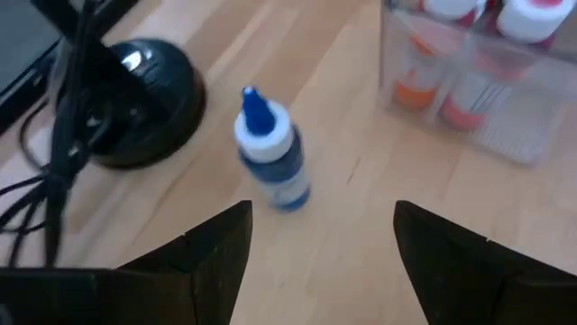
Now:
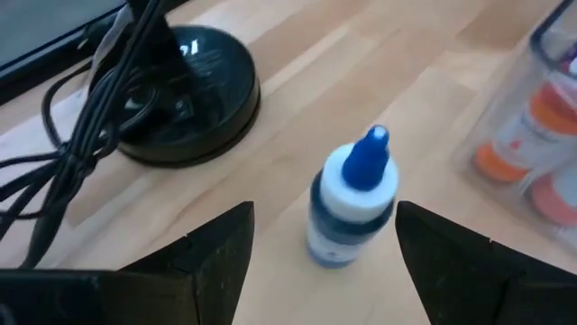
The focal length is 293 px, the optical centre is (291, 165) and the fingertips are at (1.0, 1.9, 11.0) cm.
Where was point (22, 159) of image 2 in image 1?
[18, 184]
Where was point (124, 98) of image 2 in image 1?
[85, 118]
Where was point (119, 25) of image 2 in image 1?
[62, 59]
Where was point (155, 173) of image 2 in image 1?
[132, 174]
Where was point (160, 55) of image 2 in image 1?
[106, 73]
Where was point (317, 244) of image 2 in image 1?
[271, 192]
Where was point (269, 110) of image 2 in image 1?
[215, 97]
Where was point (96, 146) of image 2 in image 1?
[72, 163]
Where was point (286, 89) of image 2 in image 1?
[226, 75]
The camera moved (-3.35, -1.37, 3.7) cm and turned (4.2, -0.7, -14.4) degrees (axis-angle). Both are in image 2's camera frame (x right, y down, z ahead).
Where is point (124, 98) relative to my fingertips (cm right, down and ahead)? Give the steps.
In image 1: (85, 118)
Lens distortion: small
Without the rotation = (85, 118) rotated by (-4.2, 0.7, 14.4) degrees = (108, 92)
Shift in x = 108 - 124 = -16 px
Pixels from centre = 108 - 291 = -183 px
Depth = (focal length * move right - pixels from centre * move ahead) / shift = (293 * (-3.35) - (-183) * 3.7) / (-16) = (-981.55 - (-677.1)) / (-16) = -304.45 / (-16) = 19.0 cm
Right of the camera = (x - centre x) * depth / focal length = (124 - 291) * 19.0 / 293 = -10.8 cm
Down from the camera = (y - centre y) * depth / focal length = (98 - 165) * 19.0 / 293 = -4.3 cm
From the fingertips = (right, down, depth) - fingertips = (-10.8, -4.3, 19.0) - (1.0, 1.9, 11.0) = (-11.8, -6.2, 8.0) cm
Between the fingers? no
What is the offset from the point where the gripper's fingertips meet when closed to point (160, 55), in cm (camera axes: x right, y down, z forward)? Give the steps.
In image 1: (106, 73)
Lens distortion: small
Without the rotation = (106, 73) rotated by (-4.2, 0.7, 14.4) degrees = (141, 56)
Shift in x = 141 - 160 = -19 px
Pixels from centre = 141 - 291 = -150 px
Depth = (focal length * move right - pixels from centre * move ahead) / shift = (293 * (-3.35) - (-150) * 3.7) / (-19) = (-981.55 - (-555)) / (-19) = -426.55 / (-19) = 22.4 cm
Right of the camera = (x - centre x) * depth / focal length = (160 - 291) * 22.4 / 293 = -10.0 cm
Down from the camera = (y - centre y) * depth / focal length = (55 - 165) * 22.4 / 293 = -8.4 cm
From the fingertips = (right, down, depth) - fingertips = (-10.0, -8.4, 22.4) - (1.0, 1.9, 11.0) = (-11.0, -10.3, 11.4) cm
Between the fingers? no
